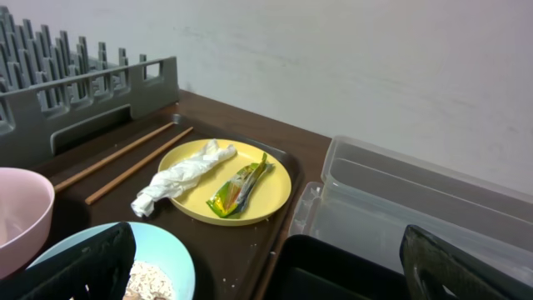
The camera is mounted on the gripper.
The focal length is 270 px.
end-effector offset to the light blue bowl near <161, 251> (centimetres):
left 9.5, down 11.8 and forward 11.4
distance from fingertips to the plate near <271, 192> (centimetres):
29.2
